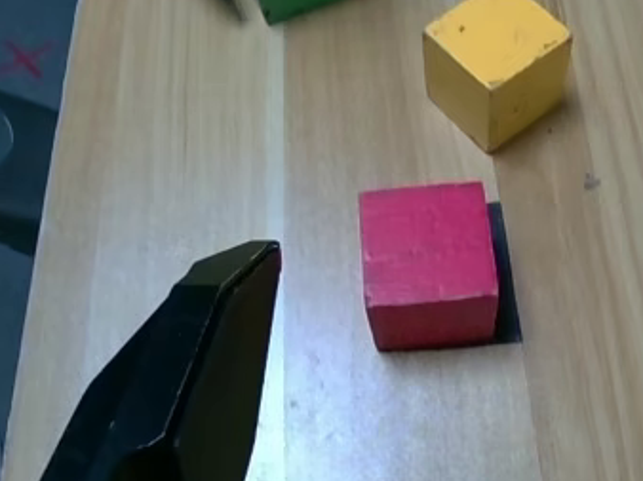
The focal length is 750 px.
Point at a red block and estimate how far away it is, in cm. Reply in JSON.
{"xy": [430, 263], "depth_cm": 22.7}
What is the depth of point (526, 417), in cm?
24.0
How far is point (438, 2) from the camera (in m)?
0.330
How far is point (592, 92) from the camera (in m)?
0.302
